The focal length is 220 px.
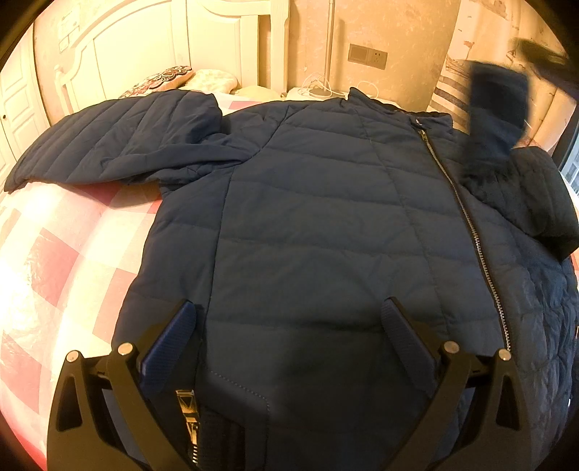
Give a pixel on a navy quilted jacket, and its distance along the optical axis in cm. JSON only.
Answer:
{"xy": [308, 217], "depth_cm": 14.4}

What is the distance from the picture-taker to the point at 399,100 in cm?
82.1

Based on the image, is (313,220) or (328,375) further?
(313,220)

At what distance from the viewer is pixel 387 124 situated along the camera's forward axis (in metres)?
0.25

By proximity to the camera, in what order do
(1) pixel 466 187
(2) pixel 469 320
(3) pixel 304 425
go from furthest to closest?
(1) pixel 466 187, (2) pixel 469 320, (3) pixel 304 425

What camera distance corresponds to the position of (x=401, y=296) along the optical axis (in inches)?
4.35

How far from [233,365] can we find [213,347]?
0.01 metres

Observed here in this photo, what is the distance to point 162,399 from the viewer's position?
73 mm

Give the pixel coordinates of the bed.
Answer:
(65,261)

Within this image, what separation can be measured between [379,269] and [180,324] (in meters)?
0.11

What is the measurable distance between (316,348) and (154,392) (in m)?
0.07

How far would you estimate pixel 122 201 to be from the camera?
0.17 metres

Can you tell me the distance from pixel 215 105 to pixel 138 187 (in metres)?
0.12

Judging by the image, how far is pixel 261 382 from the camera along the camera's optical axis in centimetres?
8.6

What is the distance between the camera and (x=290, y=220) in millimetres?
143

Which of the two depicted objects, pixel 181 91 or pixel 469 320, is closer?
pixel 469 320

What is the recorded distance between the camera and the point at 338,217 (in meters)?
0.14

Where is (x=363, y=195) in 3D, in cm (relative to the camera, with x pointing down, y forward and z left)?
(-3.3, 16.0, -5.6)

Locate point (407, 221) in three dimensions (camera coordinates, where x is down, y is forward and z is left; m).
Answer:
(-0.013, 0.146, -0.086)
